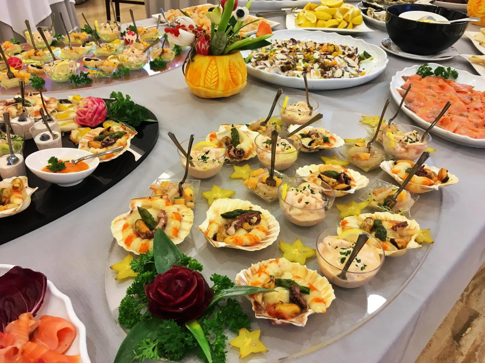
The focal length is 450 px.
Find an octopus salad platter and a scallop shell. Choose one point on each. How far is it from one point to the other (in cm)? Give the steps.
Octopus salad platter: at (321, 70), depth: about 110.3 cm
Scallop shell: at (295, 272), depth: about 63.3 cm
Offset across the image: about 41.5 cm
Depth offset = 110.3 - 63.3 = 47.0 cm
Distance = sqrt(offset across the image^2 + depth offset^2) = sqrt(41.5^2 + 47.0^2) = 62.7 cm
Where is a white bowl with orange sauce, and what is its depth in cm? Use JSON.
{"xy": [61, 155], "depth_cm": 78.4}
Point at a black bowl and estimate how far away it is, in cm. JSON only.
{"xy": [422, 30], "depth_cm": 117.8}
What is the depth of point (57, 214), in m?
0.72
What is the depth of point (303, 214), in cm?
70.7
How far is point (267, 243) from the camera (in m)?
0.67
